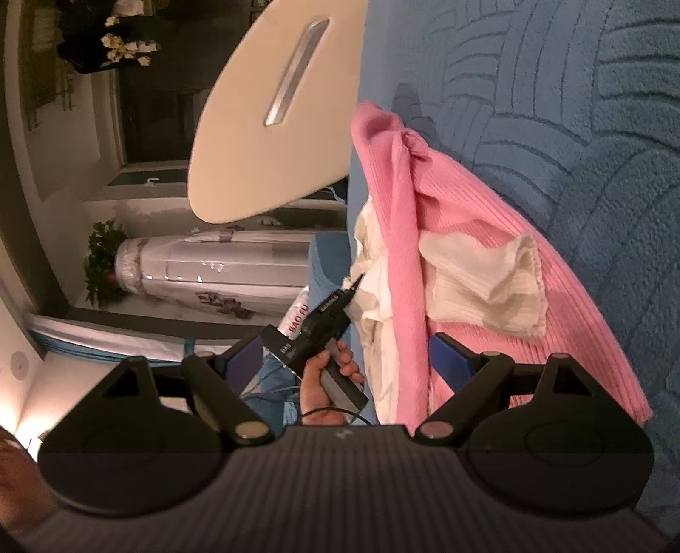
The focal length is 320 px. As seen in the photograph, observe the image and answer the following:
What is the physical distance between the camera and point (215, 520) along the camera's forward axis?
3.5 centimetres

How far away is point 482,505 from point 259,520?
35 mm

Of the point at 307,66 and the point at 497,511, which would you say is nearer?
the point at 497,511

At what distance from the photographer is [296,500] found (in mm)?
42

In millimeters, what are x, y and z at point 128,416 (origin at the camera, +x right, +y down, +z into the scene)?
(-50, 31, 55)

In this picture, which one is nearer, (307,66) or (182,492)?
(182,492)

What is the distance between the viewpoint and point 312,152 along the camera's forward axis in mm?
929

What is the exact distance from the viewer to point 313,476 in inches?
1.86

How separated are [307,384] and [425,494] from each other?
14.56 inches

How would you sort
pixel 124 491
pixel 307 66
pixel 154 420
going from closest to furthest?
pixel 124 491 → pixel 154 420 → pixel 307 66

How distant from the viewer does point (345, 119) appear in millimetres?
854

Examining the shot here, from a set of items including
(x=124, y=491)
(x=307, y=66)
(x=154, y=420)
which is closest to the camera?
(x=124, y=491)

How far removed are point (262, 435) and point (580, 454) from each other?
0.065m

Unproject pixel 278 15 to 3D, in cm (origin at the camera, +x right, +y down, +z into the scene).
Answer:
(-18.7, -72.4, 61.9)

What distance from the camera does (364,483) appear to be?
0.046 m

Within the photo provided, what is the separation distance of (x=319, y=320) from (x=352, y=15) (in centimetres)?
79.3

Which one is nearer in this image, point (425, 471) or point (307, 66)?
point (425, 471)

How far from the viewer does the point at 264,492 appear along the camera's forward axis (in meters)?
0.043

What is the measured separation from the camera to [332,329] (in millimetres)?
416

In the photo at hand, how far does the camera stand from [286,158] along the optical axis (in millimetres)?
945

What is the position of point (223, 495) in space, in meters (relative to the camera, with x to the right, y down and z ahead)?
(-0.021, 0.035, 0.041)

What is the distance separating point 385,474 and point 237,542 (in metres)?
0.028

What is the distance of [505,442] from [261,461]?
0.155 feet
